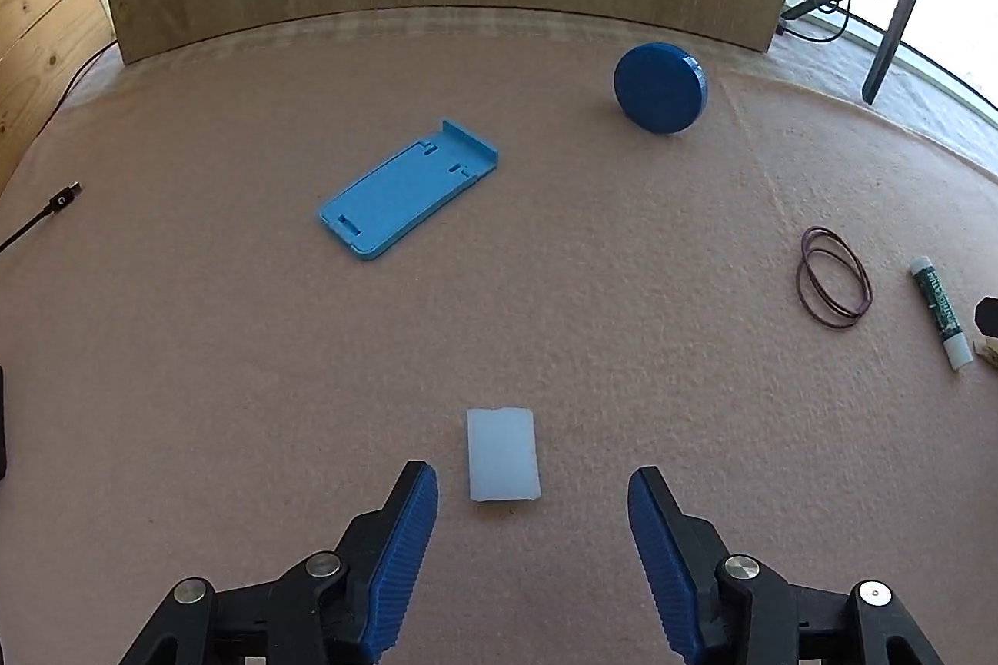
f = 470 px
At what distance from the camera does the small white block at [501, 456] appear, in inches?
~5.6 inches.
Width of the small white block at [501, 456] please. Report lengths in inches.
~0.8 inches.
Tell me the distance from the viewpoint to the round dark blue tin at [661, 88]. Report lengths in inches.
~8.1 inches.
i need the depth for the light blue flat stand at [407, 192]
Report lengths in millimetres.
~188 millimetres.
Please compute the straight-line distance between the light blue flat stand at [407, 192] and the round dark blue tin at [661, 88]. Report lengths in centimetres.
~13.6 centimetres.
